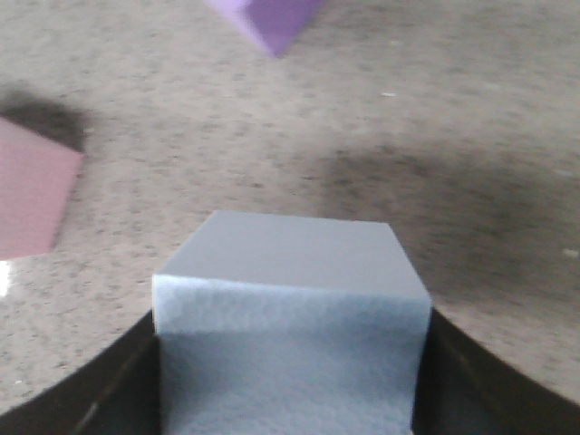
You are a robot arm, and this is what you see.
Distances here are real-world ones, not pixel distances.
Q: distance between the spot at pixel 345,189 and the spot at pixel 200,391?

14.0 cm

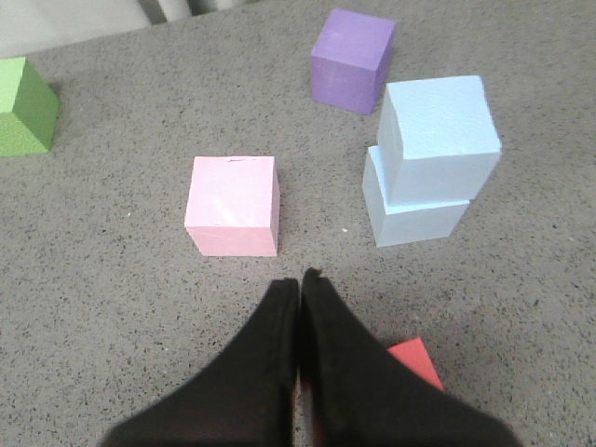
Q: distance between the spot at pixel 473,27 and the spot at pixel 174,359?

43.2 cm

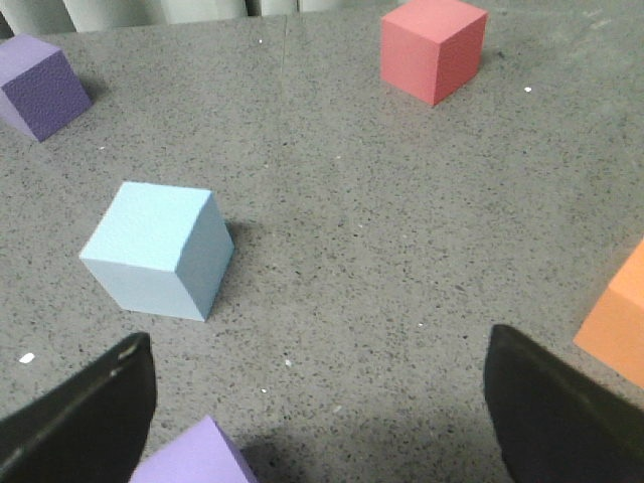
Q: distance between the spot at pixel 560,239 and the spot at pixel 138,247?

26.8 cm

